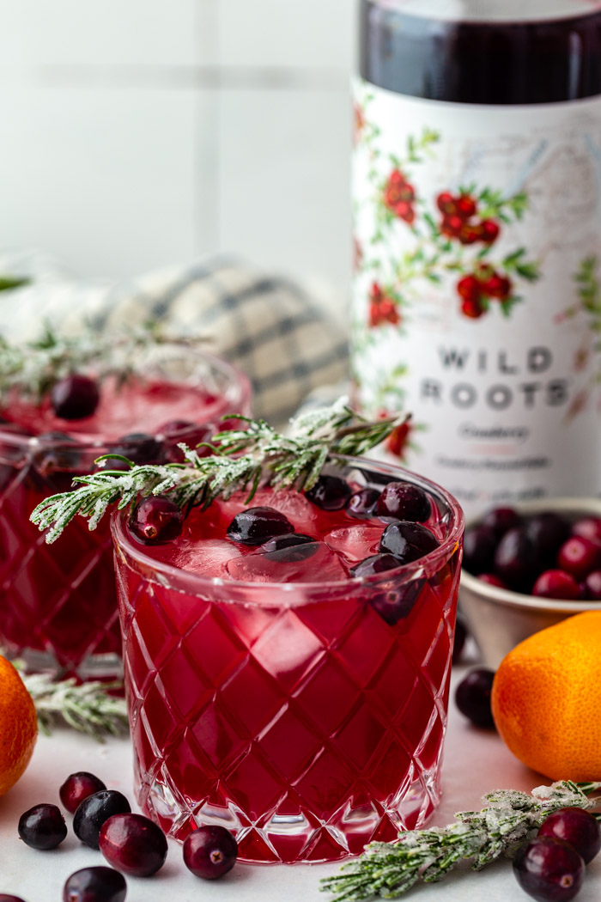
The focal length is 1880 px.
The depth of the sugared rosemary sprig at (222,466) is 497mm.
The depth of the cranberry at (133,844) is 463mm.
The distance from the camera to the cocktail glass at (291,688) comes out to 460mm.
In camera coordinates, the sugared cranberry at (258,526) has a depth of 479mm.
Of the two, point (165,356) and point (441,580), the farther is point (165,356).
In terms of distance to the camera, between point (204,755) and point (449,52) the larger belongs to point (449,52).
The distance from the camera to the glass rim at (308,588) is 449mm.
